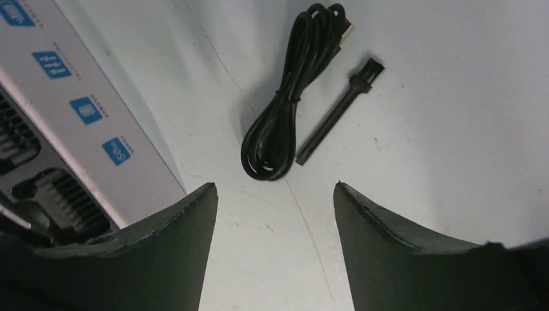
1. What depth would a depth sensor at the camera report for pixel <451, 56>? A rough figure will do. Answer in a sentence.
The camera is 6 inches from pixel <451, 56>.
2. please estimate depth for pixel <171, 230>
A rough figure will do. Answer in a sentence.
I'd estimate 3 inches.
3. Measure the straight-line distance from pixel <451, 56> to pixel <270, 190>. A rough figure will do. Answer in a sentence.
I get 5 inches.
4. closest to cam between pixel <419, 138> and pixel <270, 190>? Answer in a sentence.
I'd say pixel <419, 138>.
